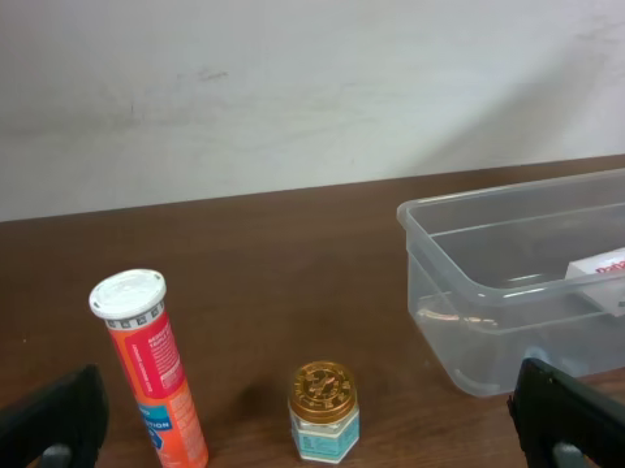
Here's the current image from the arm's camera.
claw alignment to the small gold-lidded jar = Right 0.006 m, down 0.115 m
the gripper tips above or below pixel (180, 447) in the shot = Above
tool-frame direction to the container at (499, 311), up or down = Down
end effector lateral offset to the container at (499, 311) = Right 0.113 m
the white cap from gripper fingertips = 0.133 m
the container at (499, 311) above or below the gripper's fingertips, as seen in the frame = Above
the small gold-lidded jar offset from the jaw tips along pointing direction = 0.109 m
